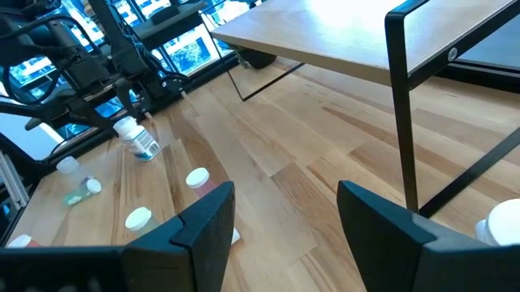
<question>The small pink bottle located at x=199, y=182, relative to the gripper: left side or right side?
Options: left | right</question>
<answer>left</answer>
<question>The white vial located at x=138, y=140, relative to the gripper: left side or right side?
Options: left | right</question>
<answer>left</answer>
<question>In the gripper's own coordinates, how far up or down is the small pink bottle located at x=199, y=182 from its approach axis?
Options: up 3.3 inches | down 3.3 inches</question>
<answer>down 3.3 inches</answer>
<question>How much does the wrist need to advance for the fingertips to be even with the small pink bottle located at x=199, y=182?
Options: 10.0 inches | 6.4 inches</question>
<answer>6.4 inches</answer>
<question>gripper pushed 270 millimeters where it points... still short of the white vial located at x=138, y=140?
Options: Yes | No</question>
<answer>Yes</answer>
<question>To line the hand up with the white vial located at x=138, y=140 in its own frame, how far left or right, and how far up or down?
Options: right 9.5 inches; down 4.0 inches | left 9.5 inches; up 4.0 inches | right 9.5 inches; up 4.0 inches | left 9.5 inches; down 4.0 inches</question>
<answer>left 9.5 inches; down 4.0 inches</answer>
